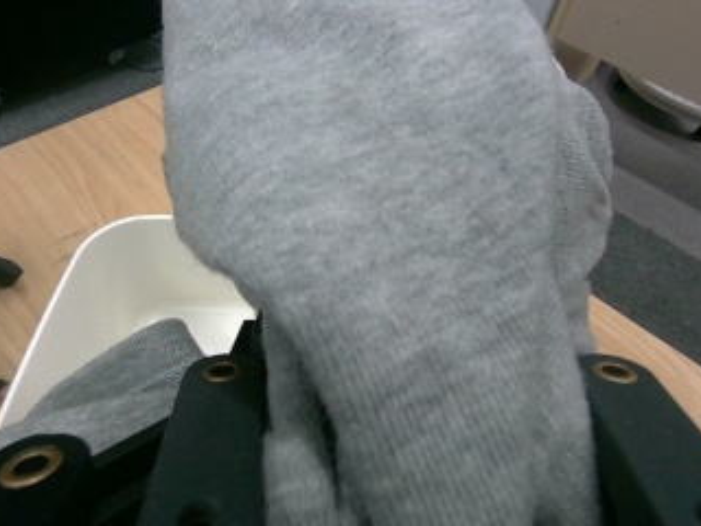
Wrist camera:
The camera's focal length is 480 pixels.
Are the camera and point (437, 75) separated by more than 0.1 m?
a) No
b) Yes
a)

